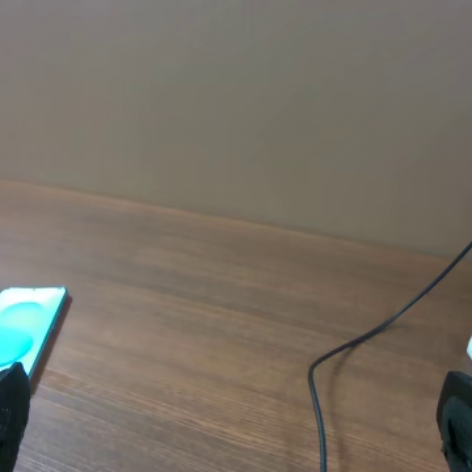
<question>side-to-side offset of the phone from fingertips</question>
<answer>That's 20.0 cm left.</answer>
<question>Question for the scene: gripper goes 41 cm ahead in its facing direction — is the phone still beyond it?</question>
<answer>no</answer>
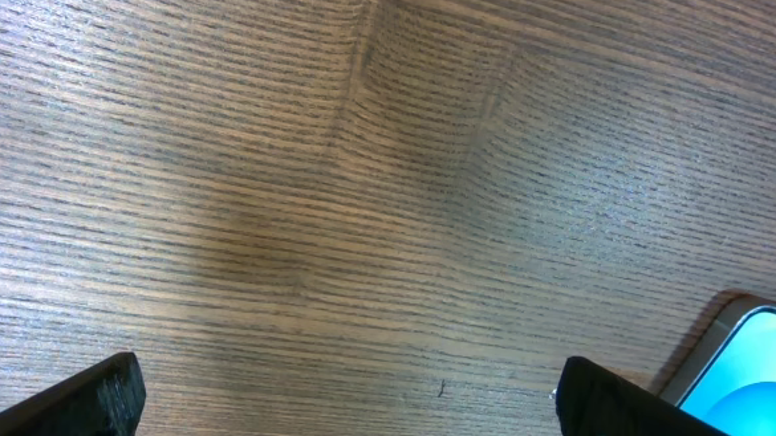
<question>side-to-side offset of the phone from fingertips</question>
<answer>That's 13.4 cm right.</answer>
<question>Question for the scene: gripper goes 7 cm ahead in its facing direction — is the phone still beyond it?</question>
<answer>no</answer>
